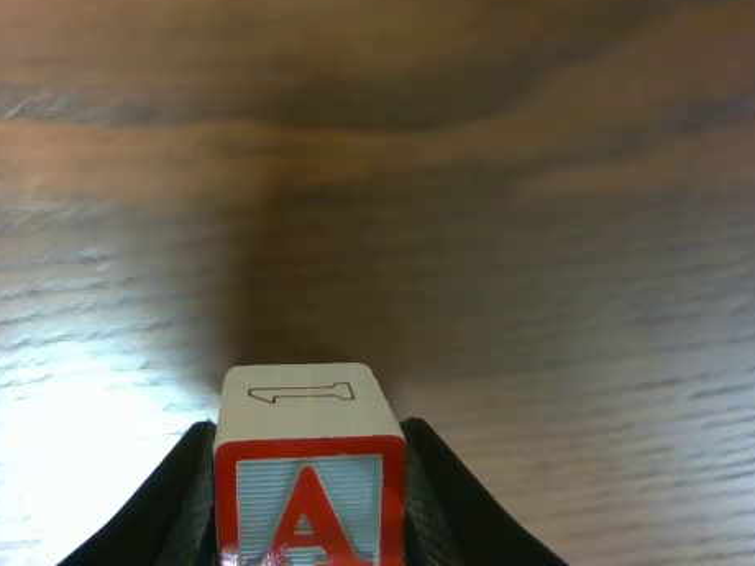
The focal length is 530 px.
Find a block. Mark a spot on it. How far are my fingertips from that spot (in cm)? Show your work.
Where the fingertips would meet: at (300, 463), depth ≈ 9.5 cm
Block: at (309, 450), depth ≈ 7.5 cm
Forward = object depth - fingertip depth = 7.5 - 9.5 = -2.0 cm
Right of the fingertips ≈ 0.1 cm
Down from the fingertips ≈ -0.9 cm
Distance = sqrt(forward^2 + right^2 + down^2) = sqrt((-2.0)^2 + 0.1^2 + (-0.9)^2) = 2.2 cm
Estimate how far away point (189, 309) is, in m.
0.106
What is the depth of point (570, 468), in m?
0.120
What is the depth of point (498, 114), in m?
0.103
